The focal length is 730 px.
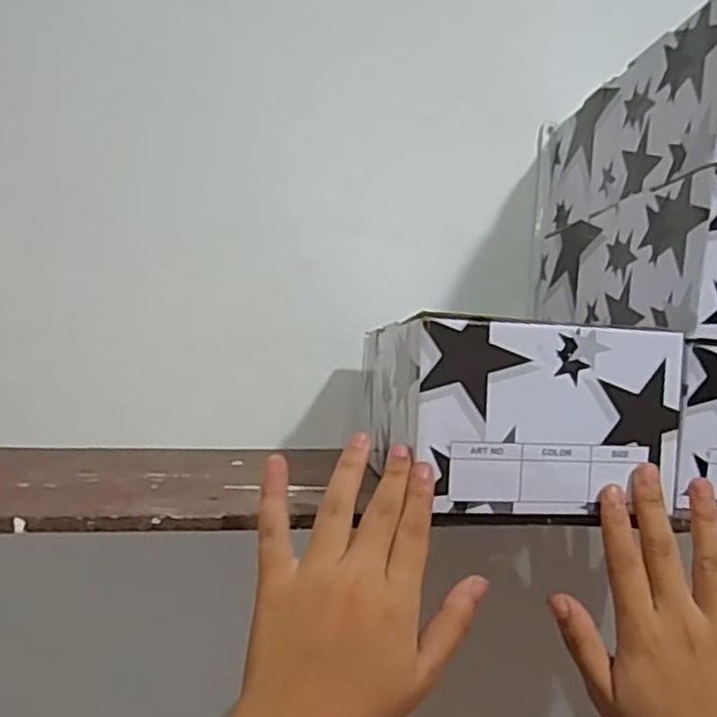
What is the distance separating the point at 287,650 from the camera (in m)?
0.30

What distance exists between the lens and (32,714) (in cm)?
81.4

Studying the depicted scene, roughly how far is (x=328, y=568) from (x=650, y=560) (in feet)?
0.55

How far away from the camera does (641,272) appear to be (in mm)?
488

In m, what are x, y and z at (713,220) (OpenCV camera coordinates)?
(0.210, -0.079, 0.418)

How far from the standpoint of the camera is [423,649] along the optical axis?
315 millimetres

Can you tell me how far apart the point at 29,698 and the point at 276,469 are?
67.5cm

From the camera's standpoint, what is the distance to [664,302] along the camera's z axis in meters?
0.45

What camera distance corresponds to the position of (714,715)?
0.32m

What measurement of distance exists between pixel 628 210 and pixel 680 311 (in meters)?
0.11

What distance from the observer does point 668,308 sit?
0.45 meters

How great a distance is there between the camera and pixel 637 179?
515 mm

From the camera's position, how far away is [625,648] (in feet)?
1.13

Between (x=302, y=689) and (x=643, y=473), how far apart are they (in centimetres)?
21.1

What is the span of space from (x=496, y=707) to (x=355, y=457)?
0.50m

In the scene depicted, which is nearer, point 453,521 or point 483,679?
point 453,521

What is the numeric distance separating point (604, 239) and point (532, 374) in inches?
8.69

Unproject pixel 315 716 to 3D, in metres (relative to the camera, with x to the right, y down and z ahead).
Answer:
(-0.016, 0.145, 0.284)

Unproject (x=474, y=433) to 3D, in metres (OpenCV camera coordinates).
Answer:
(0.062, 0.040, 0.372)
